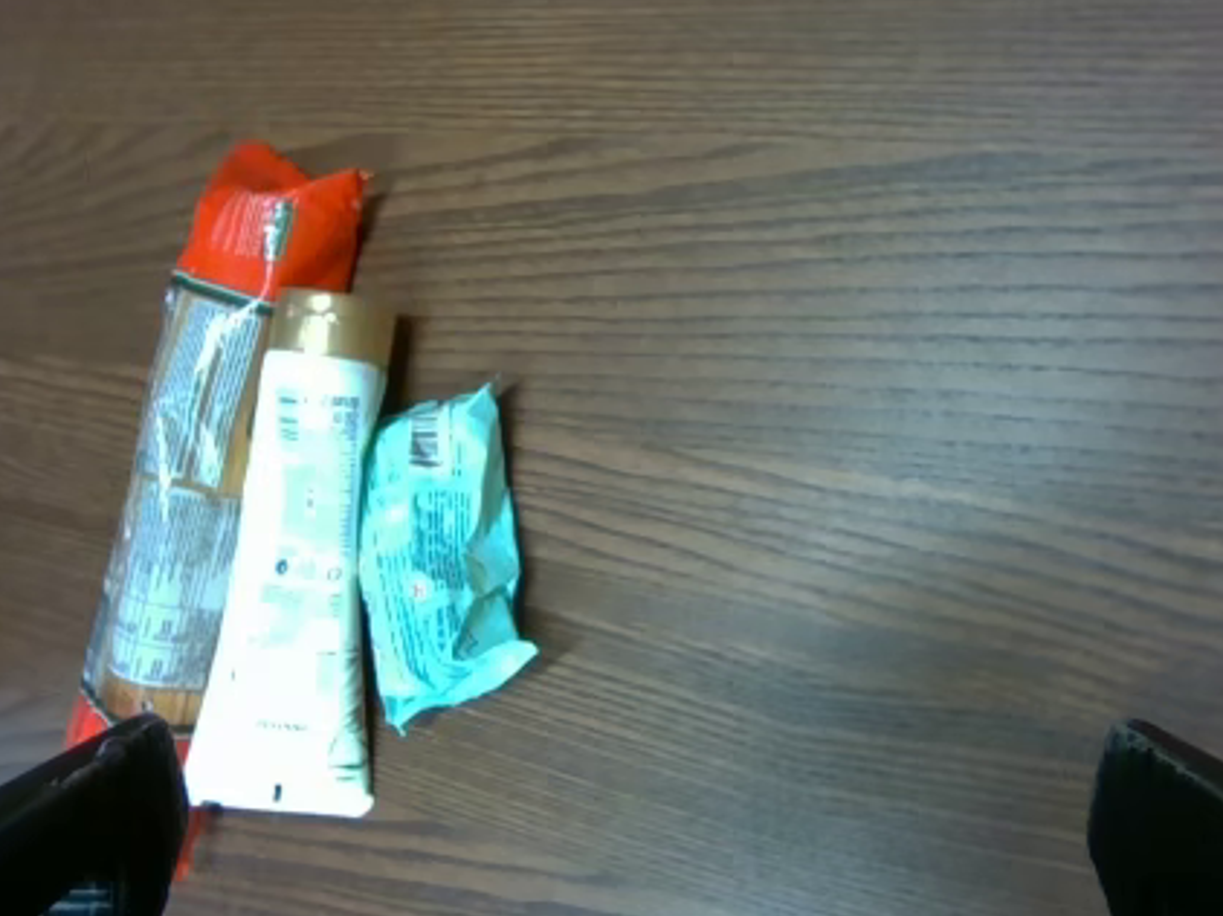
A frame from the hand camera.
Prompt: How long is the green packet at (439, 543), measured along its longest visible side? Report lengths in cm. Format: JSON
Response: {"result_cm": 11.3}

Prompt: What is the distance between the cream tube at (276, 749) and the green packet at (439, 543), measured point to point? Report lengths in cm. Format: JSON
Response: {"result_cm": 11.2}

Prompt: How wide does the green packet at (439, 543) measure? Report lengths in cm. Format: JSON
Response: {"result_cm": 5.9}

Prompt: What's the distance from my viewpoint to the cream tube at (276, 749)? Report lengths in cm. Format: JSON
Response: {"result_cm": 37.6}

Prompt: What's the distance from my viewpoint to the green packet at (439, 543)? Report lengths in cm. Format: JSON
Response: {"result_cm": 35.5}

